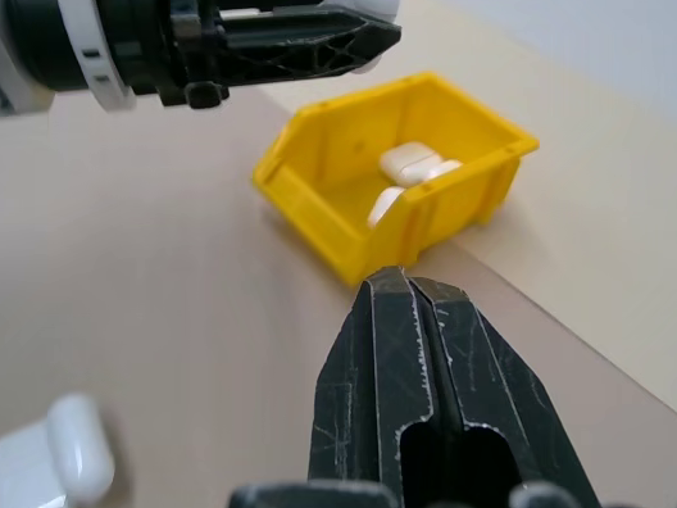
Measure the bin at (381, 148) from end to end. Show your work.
Actual size: about 13.0 cm
Edges: (334, 98), (458, 230)
Size in pixels = sqrt((458 - 334)^2 + (230 - 98)^2) = 181 px
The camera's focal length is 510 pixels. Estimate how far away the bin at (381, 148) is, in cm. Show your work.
Depth = focal length * actual size / size in pixels = 510 * 13.0 / 181 = 36.6 cm
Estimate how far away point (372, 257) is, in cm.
30.8
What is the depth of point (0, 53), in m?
0.168
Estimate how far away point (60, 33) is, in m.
0.170
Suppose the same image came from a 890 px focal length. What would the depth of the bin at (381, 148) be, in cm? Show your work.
Depth = focal length * actual size / size in pixels = 890 * 13.0 / 181 = 63.9 cm
